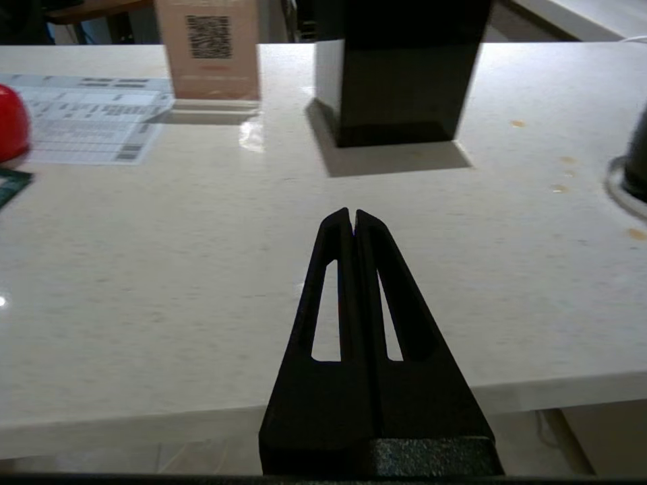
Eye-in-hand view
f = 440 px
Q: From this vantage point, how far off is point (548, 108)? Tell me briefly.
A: 56.3 centimetres, roughly.
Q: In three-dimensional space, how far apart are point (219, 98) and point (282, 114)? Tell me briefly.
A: Close to 7.8 centimetres.
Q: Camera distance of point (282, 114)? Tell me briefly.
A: Close to 52.1 centimetres.
